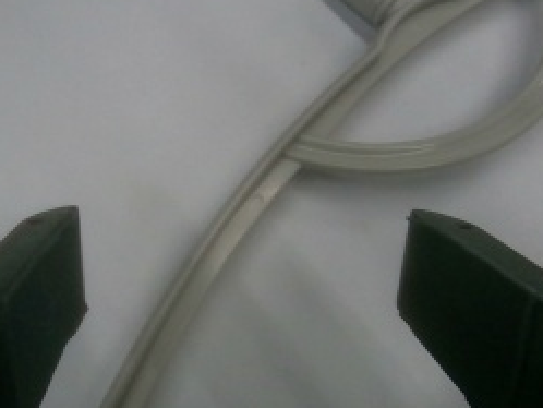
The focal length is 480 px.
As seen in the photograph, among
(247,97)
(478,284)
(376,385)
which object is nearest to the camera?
(478,284)

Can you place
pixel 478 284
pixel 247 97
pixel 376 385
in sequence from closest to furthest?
pixel 478 284, pixel 376 385, pixel 247 97

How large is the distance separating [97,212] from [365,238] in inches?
3.00

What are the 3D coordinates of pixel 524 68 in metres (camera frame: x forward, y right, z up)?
(0.167, 0.080, 0.044)

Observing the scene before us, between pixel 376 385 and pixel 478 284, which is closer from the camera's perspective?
pixel 478 284

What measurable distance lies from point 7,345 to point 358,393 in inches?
3.64

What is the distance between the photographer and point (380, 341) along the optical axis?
131mm

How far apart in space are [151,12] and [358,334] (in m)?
0.119

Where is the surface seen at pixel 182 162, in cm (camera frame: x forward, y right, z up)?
(13.8, -2.7, 1.2)

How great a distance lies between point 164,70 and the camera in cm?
14.7

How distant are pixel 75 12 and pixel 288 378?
0.131m

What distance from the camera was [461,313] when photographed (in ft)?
0.279

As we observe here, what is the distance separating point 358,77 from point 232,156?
4.5 centimetres

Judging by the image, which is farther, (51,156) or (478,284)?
(51,156)

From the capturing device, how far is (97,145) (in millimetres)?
135

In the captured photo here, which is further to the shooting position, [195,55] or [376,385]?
[195,55]

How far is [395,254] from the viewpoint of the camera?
0.140 metres

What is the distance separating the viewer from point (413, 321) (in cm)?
9.8

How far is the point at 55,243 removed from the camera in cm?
7.7

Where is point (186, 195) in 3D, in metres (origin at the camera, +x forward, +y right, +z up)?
(0.135, -0.025, 0.003)

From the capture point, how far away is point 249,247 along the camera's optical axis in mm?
133

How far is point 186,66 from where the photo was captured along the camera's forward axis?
0.488 feet
